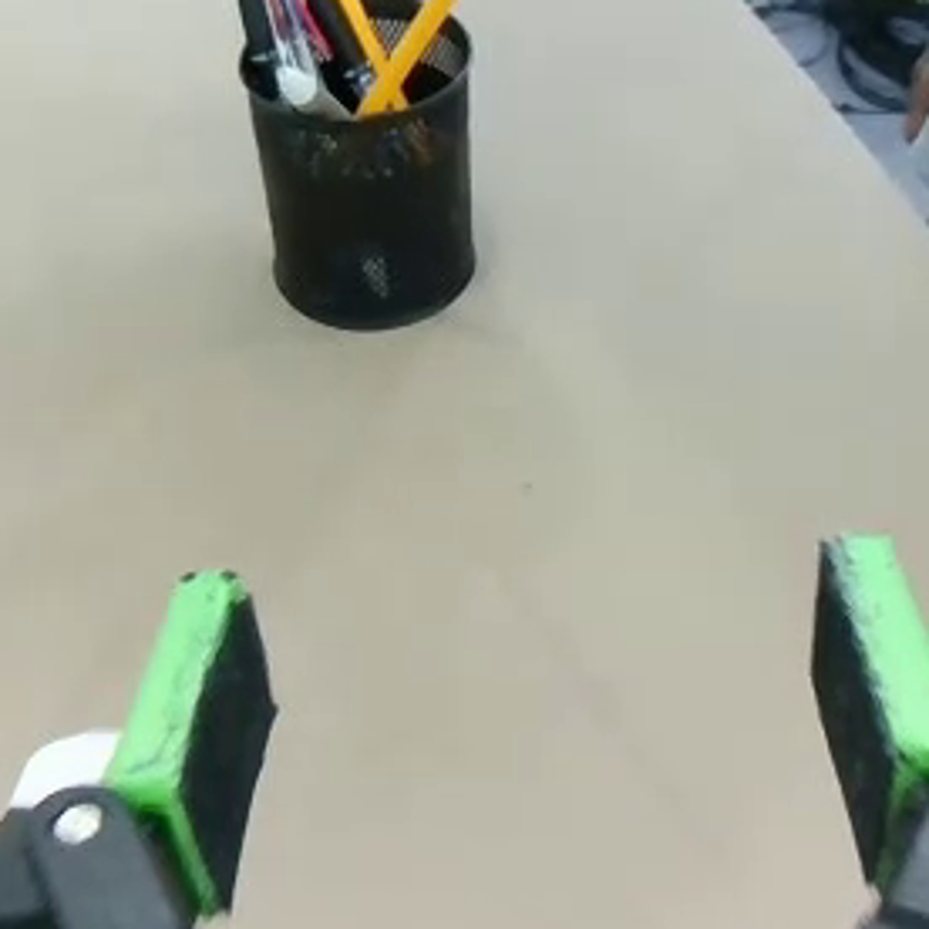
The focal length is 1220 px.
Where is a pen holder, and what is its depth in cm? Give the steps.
Pixel: (365, 196)
Edges: (266, 198), (465, 167)
Span in pixels = √((465 − 266)² + (198 − 167)²) = 201 px
True span ≈ 7.3 cm
Distance from the camera = focal length × true span ÷ span in pixels = 1220 × 7.3 ÷ 201 = 44.3 cm
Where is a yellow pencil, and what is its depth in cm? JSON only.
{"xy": [388, 95], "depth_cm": 39.5}
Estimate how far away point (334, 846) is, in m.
0.314
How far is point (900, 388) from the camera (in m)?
0.433
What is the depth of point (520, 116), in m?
0.547
